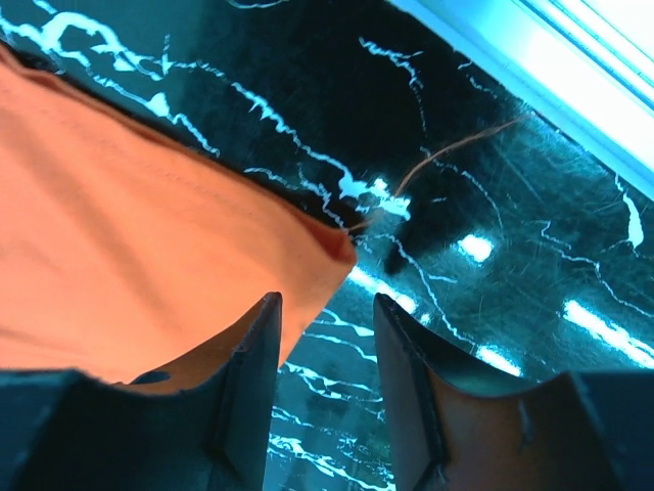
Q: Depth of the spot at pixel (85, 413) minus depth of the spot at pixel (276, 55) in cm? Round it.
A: -8 centimetres
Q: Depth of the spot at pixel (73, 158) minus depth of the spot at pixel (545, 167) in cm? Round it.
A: 4 centimetres
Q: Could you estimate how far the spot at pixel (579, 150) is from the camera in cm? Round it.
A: 11 centimetres
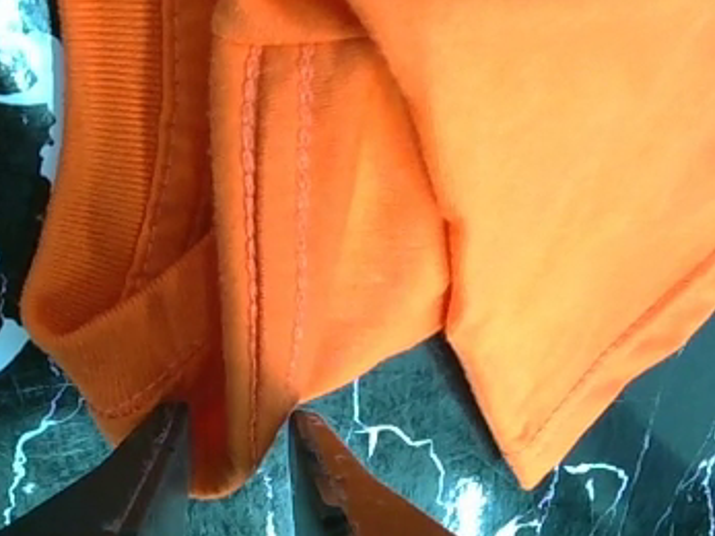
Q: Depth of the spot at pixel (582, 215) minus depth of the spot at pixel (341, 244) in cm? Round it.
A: 4 centimetres
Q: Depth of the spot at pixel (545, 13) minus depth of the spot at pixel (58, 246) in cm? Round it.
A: 2 centimetres
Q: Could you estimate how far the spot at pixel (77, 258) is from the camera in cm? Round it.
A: 13 centimetres
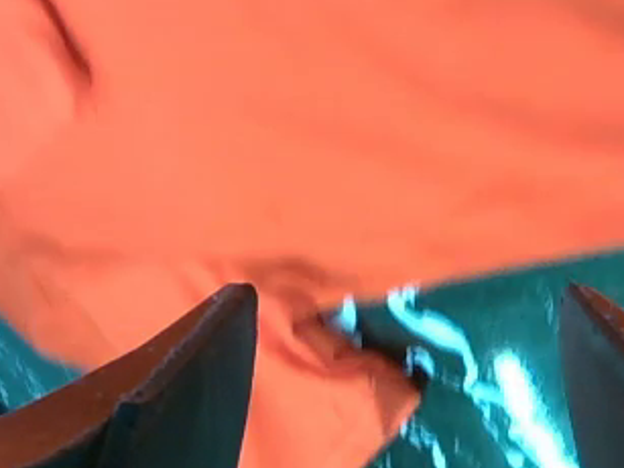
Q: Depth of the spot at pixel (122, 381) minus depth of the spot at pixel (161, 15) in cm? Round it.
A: -18 centimetres
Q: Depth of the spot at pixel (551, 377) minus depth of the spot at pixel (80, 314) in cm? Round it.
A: -14 centimetres
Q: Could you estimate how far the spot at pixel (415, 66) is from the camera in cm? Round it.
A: 24 centimetres
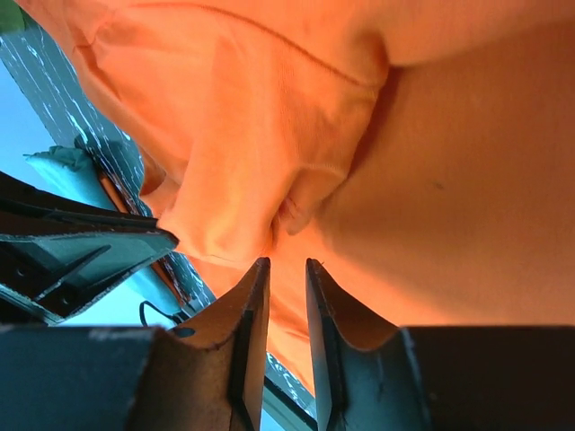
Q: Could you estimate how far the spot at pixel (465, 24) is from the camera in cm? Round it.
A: 7 centimetres
